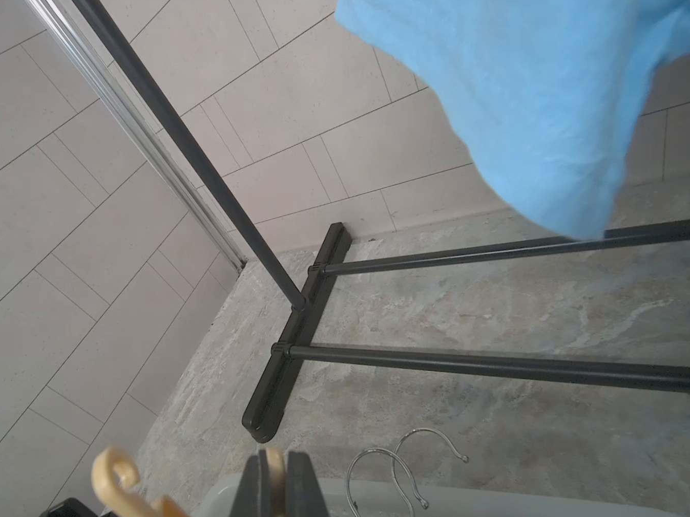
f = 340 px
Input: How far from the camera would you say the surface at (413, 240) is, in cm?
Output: Approximately 61.2 cm.
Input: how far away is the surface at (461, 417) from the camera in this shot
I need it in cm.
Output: Roughly 37.8 cm from the viewpoint.
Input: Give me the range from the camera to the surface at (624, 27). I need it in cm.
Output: 9.7 cm.
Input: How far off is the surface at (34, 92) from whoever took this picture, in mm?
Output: Its depth is about 503 mm.
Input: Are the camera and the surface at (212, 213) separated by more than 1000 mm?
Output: no
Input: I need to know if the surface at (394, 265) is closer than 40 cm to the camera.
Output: no
